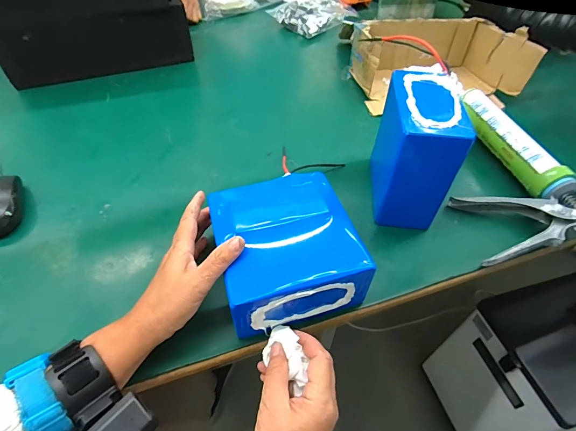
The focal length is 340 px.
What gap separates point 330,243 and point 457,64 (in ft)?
2.107

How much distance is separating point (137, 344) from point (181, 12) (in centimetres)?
69.4

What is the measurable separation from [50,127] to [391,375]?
1058 millimetres

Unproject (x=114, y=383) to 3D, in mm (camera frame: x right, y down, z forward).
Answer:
(-146, 142, 286)

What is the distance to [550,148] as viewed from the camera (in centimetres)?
58.6

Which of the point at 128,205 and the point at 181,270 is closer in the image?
the point at 181,270

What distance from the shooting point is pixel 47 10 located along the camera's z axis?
0.628 meters

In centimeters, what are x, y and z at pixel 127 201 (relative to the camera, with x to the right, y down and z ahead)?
(-23.0, -2.0, 48.8)

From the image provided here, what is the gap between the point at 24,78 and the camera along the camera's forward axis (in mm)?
697

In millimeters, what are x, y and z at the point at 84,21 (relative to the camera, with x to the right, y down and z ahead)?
(-386, -369, 645)

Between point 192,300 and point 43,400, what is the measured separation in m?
0.126

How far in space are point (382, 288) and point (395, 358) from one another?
2.452 ft

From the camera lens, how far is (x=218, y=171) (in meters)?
0.531

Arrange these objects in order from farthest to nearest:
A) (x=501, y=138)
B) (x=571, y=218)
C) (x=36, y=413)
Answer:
(x=501, y=138)
(x=571, y=218)
(x=36, y=413)

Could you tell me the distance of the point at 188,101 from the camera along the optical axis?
2.221ft

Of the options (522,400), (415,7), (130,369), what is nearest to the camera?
(130,369)

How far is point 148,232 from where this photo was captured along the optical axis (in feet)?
1.505

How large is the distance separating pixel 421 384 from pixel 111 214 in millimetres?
950

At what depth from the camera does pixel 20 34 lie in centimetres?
64.5

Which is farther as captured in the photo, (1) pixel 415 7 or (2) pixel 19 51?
(1) pixel 415 7

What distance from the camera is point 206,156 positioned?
55.7 cm

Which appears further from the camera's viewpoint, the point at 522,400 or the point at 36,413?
the point at 522,400

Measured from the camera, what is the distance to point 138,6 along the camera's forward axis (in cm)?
65.5
